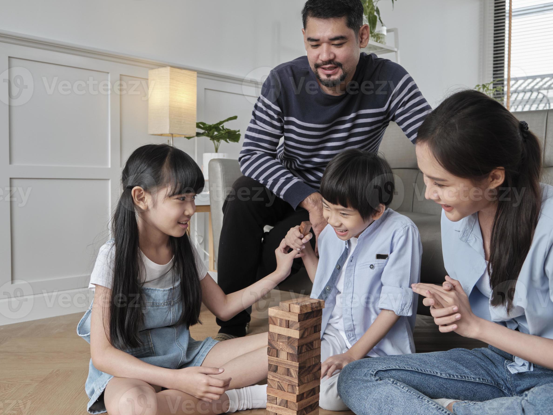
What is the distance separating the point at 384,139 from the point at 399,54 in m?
2.20

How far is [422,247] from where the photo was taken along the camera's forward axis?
158 centimetres

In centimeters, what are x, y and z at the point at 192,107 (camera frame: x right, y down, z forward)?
(-39, -47, 241)

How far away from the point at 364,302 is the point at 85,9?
1818mm

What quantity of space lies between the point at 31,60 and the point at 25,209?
0.61 m

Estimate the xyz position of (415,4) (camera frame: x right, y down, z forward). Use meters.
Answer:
(1.16, -1.69, 4.22)

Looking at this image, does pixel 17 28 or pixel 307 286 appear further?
pixel 17 28

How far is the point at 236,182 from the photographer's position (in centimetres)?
167

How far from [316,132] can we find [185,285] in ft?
2.07

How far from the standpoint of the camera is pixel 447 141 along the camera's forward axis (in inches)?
35.5

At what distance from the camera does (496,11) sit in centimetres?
494

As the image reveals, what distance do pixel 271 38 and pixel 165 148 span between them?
2091 mm

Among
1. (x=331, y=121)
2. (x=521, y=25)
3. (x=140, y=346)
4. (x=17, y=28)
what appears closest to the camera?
(x=140, y=346)

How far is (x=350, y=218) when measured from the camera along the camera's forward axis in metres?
1.25

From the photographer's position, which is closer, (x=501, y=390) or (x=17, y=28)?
(x=501, y=390)

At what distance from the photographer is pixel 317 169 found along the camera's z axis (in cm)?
162

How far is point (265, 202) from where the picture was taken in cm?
162

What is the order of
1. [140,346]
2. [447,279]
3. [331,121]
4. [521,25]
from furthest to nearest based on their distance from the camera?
[521,25]
[331,121]
[140,346]
[447,279]

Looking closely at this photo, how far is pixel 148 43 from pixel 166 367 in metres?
1.80

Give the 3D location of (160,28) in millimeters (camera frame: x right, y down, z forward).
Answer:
(-574, -881, 2538)

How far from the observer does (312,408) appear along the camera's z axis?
963mm

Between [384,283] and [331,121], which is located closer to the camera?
[384,283]

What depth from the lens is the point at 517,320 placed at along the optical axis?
0.99 meters
